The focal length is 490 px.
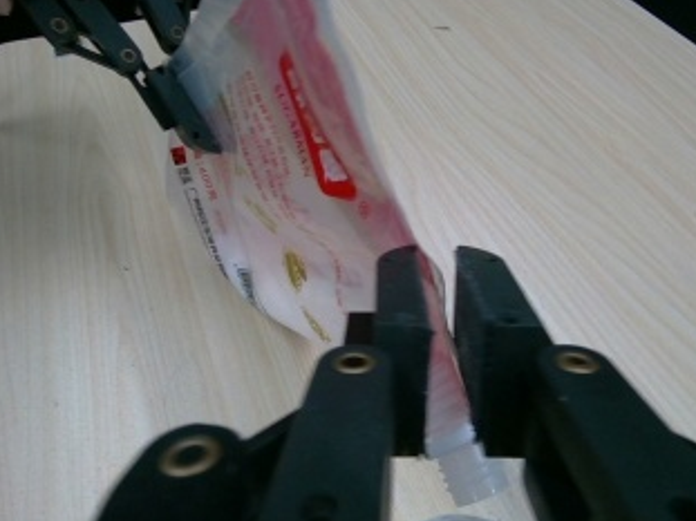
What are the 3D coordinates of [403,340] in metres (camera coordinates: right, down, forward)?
(0.009, 0.013, 0.076)

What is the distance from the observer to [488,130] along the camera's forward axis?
0.36 metres

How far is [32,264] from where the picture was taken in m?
0.30

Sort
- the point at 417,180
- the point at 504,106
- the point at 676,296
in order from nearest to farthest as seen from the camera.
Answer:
the point at 676,296 < the point at 417,180 < the point at 504,106

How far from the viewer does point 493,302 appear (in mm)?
80

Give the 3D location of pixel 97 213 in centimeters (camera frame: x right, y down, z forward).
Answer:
(-15.6, -3.0, 32.0)

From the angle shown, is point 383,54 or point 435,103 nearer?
point 435,103

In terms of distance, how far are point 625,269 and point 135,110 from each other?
0.36m

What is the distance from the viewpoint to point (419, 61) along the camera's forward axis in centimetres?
41.2

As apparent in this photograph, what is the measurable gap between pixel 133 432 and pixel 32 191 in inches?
7.34

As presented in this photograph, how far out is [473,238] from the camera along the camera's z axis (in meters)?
0.30

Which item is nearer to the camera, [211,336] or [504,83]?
[211,336]

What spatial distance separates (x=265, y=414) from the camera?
24.3 cm

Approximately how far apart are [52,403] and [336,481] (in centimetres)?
25.0

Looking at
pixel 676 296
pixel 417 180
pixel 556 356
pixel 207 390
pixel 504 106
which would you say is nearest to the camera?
pixel 556 356

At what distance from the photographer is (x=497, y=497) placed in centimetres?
21.6

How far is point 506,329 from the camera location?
0.07 m

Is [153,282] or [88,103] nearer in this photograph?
[153,282]

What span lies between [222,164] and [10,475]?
0.17 m

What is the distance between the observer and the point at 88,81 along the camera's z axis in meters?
0.40

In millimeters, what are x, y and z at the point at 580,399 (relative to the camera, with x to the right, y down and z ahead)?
(29, 18, 59)

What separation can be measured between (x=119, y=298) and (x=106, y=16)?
0.15 m

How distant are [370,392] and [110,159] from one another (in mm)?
340
